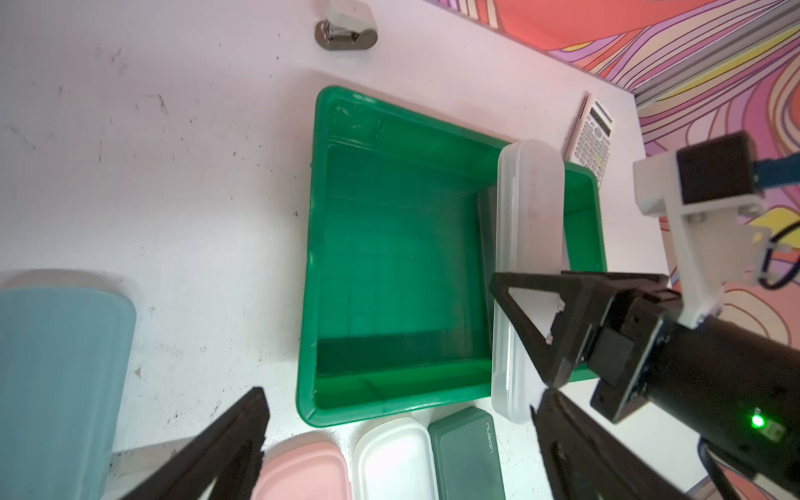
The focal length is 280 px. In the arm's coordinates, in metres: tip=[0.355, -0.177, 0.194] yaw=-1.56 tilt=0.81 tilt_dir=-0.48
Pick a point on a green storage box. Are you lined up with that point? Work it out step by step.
Green storage box: at (396, 339)
Where the gripper would land if lowered vertically: (314, 348)
Gap right in the image ~ 0.080 m
Gap up in the image ~ 0.004 m
Image right, in the arm's axes = (cos(yaw), sin(yaw)) = (cos(-1.56), sin(-1.56)) = (0.011, -1.000)
Image up, in the arm's axes = (-sin(yaw), cos(yaw)) = (1.000, 0.011)
Move = gap right * image right + gap up * image up = 0.080 * (0.011, -1.000) + 0.004 * (1.000, 0.011) = (0.005, -0.080) m
New position = tip + move = (0.355, -0.177) + (0.005, -0.080) = (0.360, -0.257) m
Length of the move = sqrt(0.005**2 + (-0.080)**2) = 0.080 m
Lined up (within 0.02 m)? 0.080 >= 0.02, so no
